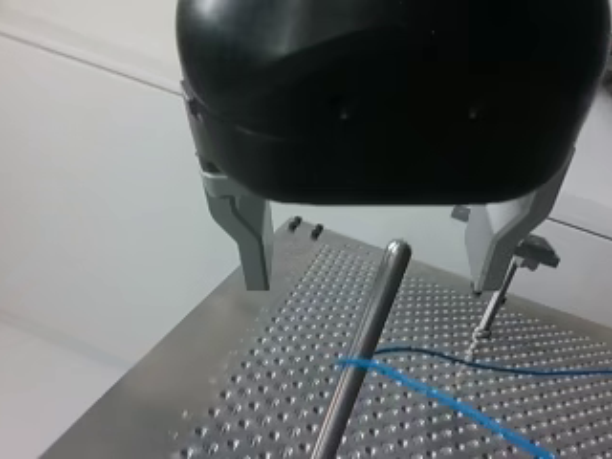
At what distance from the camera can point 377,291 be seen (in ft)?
0.84

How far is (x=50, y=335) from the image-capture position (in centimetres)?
150.1

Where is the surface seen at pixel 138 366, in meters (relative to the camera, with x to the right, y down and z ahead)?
(-0.109, 0.089, 0.382)

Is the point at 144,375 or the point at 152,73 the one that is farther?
the point at 152,73

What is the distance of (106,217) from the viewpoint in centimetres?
137.2

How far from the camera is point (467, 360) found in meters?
0.52

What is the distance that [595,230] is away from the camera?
3.644 feet

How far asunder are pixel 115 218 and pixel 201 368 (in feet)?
3.42

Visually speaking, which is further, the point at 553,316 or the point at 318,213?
the point at 318,213

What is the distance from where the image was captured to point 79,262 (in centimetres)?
142.4

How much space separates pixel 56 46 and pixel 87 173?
27.4cm

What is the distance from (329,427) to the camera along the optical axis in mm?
281

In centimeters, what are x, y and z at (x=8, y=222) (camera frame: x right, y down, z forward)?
(-71.6, -1.5, 144.0)

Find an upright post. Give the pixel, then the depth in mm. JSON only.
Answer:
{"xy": [358, 350], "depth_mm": 266}

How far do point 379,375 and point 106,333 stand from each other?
116.0 cm

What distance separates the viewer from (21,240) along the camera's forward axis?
1.44 metres

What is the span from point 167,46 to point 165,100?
0.28 metres

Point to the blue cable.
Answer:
(454, 406)

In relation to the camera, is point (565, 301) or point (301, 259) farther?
point (565, 301)
